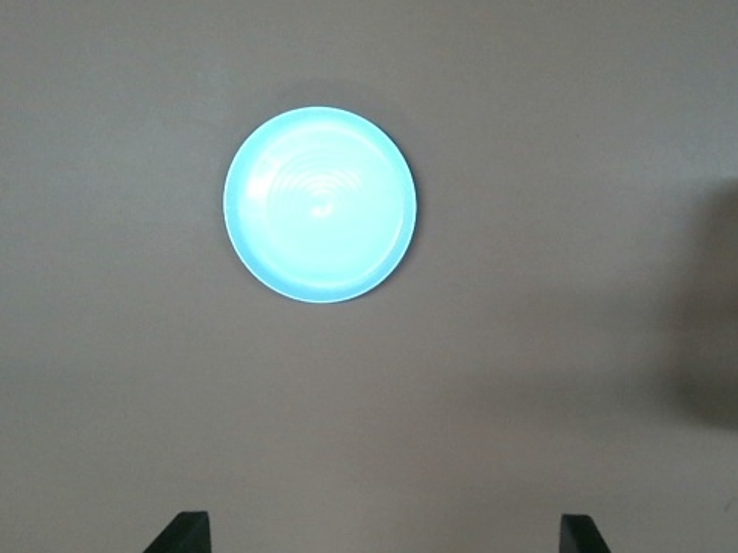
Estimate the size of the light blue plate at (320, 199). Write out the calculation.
Actual size ≈ 18.5 cm
Edges: (320, 107), (320, 301)
Size in pixels = 301 - 107 = 194 px
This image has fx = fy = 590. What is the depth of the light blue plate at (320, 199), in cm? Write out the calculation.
Distance from the camera = focal length · actual size / size in pixels = 590 · 18.5 / 194 = 56.3 cm
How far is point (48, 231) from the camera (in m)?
0.59
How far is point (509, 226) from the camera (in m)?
0.58
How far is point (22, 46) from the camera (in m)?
0.56
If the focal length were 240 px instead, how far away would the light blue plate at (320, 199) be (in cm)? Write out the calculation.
Distance from the camera = focal length · actual size / size in pixels = 240 · 18.5 / 194 = 22.9 cm
